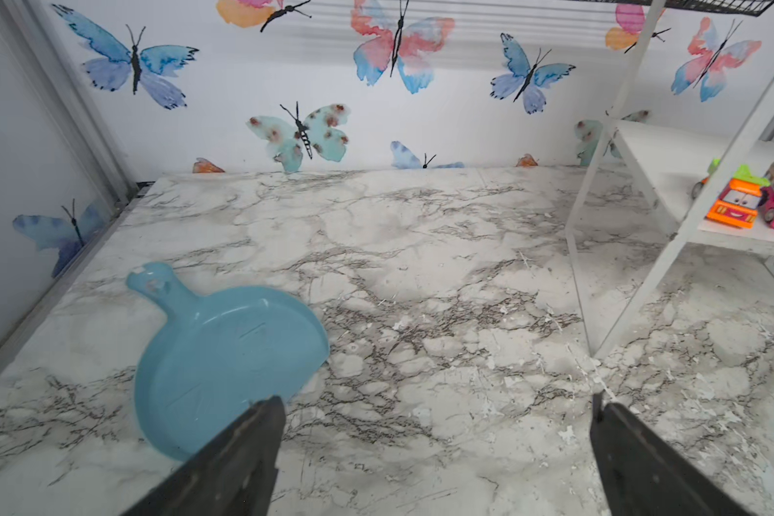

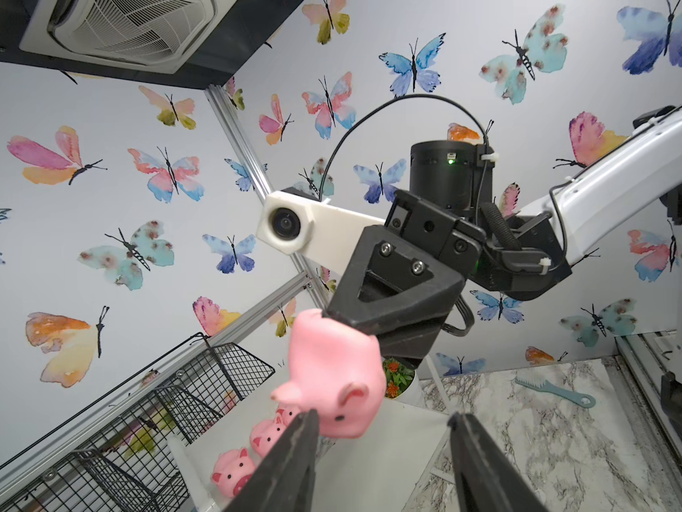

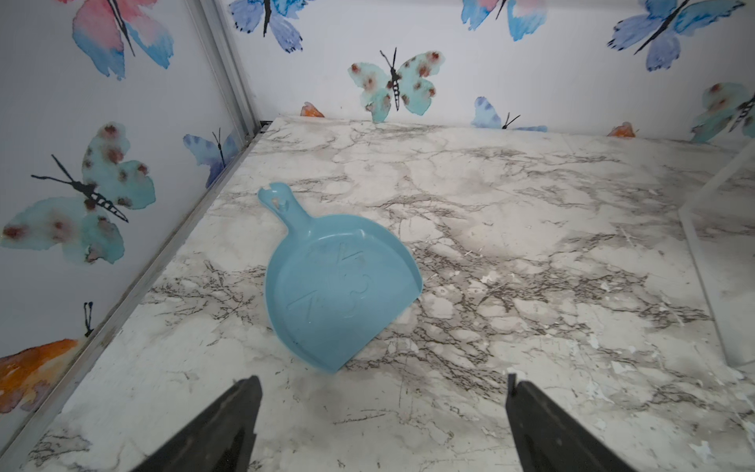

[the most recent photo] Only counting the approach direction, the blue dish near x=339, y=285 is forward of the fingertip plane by 15.4 cm.
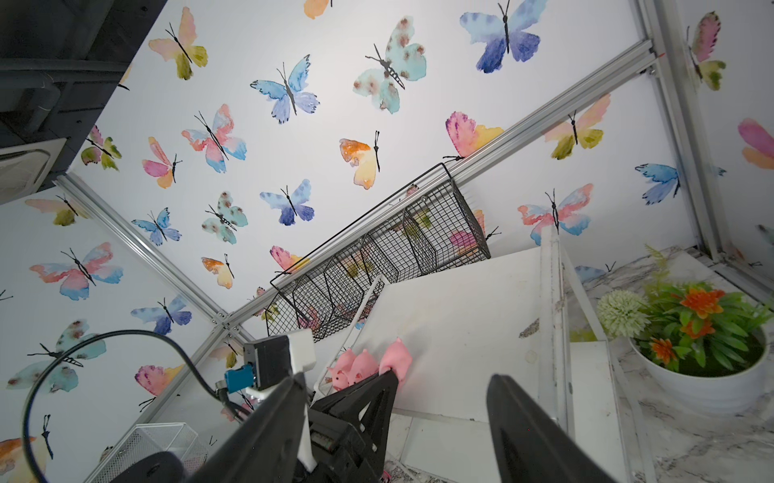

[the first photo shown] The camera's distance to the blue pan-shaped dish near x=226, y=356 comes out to 30.1 cm.
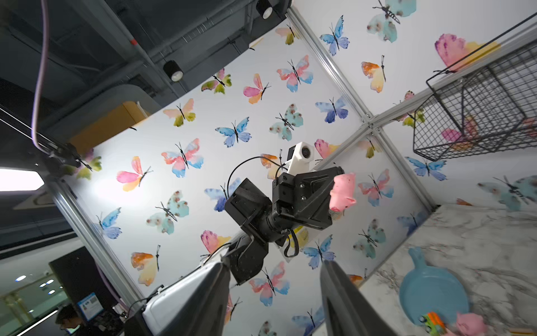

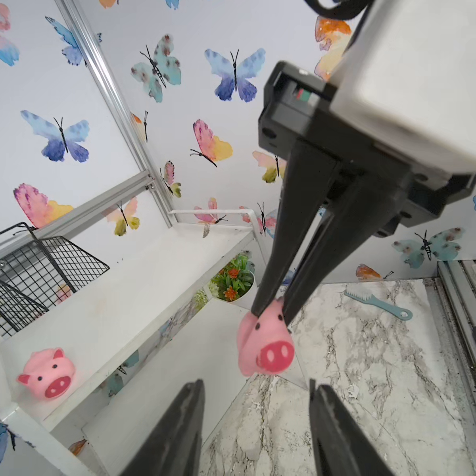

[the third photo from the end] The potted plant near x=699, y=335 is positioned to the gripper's right.
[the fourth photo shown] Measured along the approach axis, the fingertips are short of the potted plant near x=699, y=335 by 18.5 cm.
